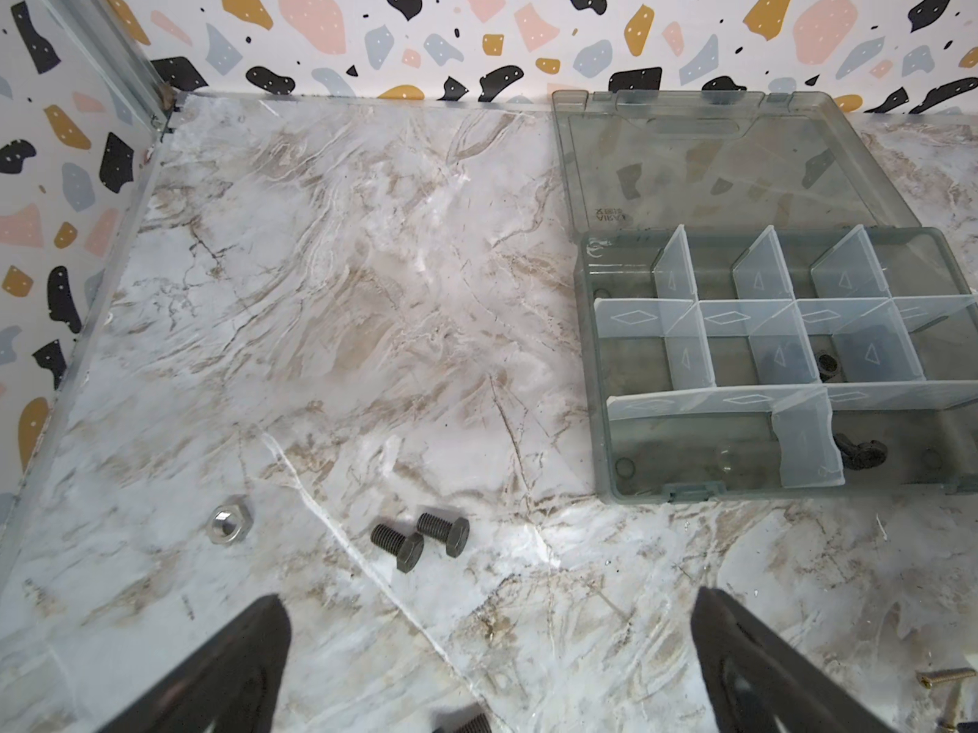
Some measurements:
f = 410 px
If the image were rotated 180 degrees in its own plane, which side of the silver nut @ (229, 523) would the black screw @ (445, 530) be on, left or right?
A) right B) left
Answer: B)
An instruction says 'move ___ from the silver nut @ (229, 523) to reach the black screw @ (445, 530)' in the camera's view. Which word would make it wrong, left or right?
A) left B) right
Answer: A)
